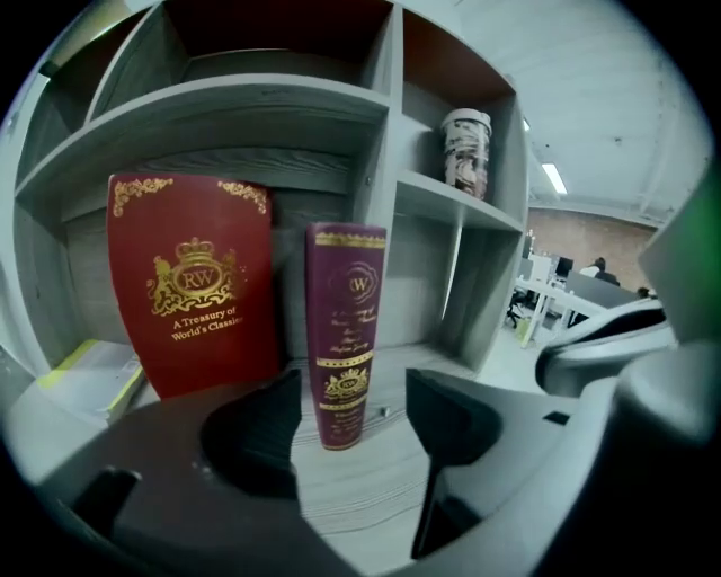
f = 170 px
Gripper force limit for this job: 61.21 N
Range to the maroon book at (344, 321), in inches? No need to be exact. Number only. 4
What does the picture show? A gripper's open jaws are in front of a grey wooden shelf holding a red book and a purple book.
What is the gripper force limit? The gripper force limit is 61.21 N.
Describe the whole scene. A wide-angle view shows a grey wood-grain shelf unit with a large red book, a narrower purple book and a patterned cylindrical container. Dark gripper jaws reach in from the bottom of the view. An office with desks, chairs and a brownish wall is visible on the right.
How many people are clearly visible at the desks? One person is clearly visible, in the background.
